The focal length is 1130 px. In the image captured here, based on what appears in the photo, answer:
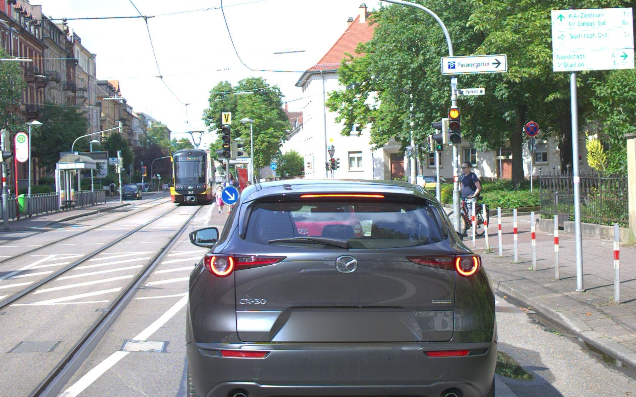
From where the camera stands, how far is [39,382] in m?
8.60

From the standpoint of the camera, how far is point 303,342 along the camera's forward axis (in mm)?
5889

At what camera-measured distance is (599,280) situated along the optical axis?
15805mm

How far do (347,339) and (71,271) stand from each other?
14.0 metres

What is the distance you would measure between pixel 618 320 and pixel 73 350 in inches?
225

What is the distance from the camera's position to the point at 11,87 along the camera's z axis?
6878cm

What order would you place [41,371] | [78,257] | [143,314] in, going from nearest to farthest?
[41,371] → [143,314] → [78,257]

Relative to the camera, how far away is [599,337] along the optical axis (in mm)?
11383

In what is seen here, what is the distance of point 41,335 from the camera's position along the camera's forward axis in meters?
11.2

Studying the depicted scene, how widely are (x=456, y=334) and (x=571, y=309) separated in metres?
7.30

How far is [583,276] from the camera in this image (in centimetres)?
1615

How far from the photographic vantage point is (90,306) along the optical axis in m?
13.7

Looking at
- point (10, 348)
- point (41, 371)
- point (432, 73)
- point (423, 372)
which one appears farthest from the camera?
point (432, 73)

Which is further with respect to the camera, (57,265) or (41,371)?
(57,265)

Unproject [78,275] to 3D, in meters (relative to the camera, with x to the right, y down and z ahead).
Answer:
(-3.91, 1.31, 18.64)

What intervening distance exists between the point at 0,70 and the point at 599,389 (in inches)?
2508

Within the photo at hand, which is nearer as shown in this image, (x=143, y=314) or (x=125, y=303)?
(x=143, y=314)

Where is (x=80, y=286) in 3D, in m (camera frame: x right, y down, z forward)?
(-3.37, 1.32, 16.31)

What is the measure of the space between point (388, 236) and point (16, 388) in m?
3.32

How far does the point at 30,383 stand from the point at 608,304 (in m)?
7.03

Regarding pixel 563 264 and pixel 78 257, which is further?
pixel 78 257

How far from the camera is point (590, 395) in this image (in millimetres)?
8266

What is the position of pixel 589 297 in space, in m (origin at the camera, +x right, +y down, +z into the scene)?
(3.34, 1.25, 13.85)
